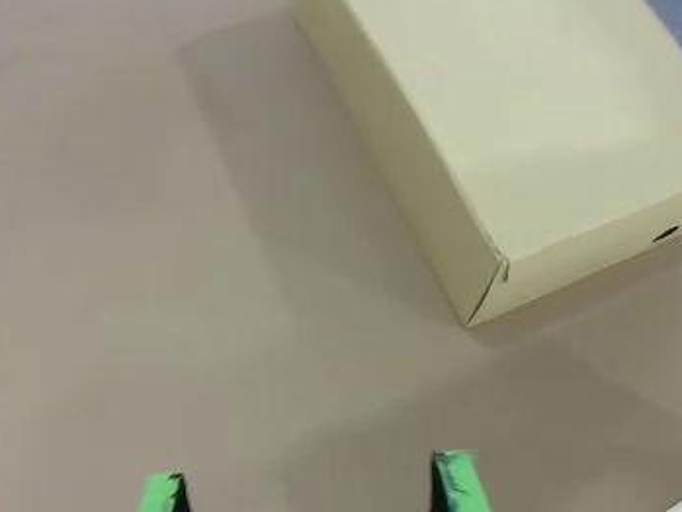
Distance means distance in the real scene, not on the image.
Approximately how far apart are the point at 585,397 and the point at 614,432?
1.32 inches

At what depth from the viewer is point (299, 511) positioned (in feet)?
1.45

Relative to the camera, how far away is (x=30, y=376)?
1.564 ft

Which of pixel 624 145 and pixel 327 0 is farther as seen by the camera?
pixel 327 0

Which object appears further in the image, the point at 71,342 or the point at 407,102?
the point at 71,342

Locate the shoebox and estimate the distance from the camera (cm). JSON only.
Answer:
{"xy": [509, 81], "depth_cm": 44.4}

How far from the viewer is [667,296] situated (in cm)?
51.2

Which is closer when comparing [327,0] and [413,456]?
[413,456]

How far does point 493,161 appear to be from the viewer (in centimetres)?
41.6

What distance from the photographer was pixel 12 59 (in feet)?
1.96

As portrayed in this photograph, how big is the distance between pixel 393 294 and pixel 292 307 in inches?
2.90

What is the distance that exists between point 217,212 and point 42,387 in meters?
0.19

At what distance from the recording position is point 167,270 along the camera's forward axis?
51.2 centimetres

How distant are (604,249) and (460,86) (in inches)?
5.75

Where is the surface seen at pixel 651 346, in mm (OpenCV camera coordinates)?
(234, 65, 495)

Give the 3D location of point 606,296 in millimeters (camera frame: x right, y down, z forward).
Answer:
(202, 28, 511)

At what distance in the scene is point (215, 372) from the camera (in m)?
0.48

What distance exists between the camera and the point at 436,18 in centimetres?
46.5
